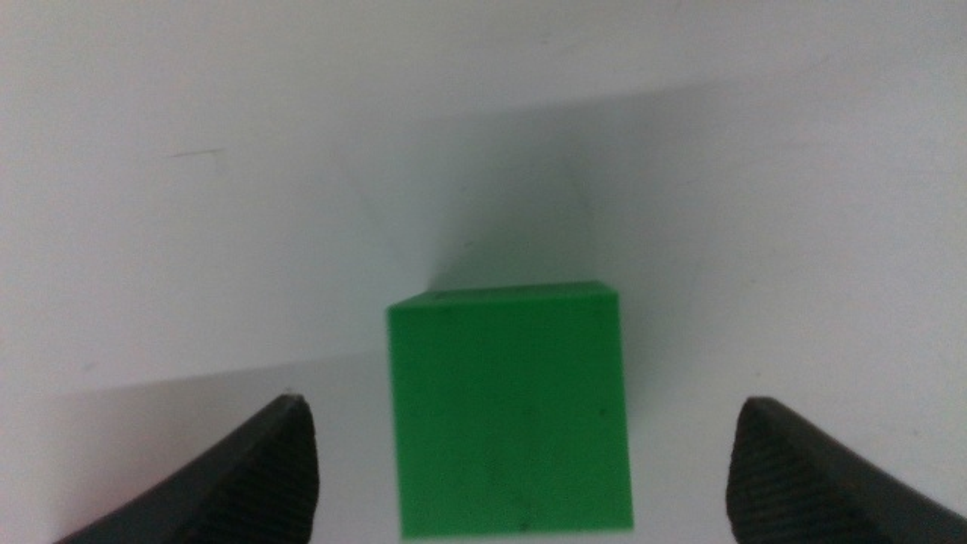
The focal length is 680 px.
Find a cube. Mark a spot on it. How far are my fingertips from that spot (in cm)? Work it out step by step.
Where the fingertips would meet: pixel (521, 453), depth ≈ 11.9 cm
Cube: pixel (508, 407), depth ≈ 14.3 cm
Ahead = object depth − fingertip depth = 14.3 − 11.9 = 2.4 cm
Right of the fingertips ≈ -0.1 cm
Down from the fingertips ≈ -0.3 cm
Total distance = √(ahead² + right² + down²) = √(2.4² + (-0.1)² + (-0.3)²) = 2.4 cm
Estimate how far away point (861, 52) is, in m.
0.183
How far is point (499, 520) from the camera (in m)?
0.145
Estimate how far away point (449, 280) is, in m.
0.192
